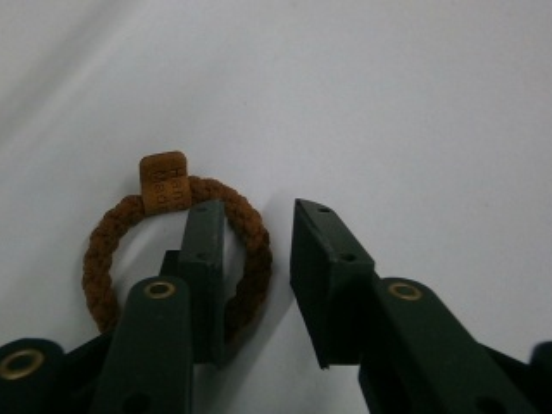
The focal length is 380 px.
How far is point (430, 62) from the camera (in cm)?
14.7
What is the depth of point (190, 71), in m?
0.136
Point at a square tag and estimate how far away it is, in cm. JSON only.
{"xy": [164, 183], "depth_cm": 11.4}
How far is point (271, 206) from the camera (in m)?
0.123
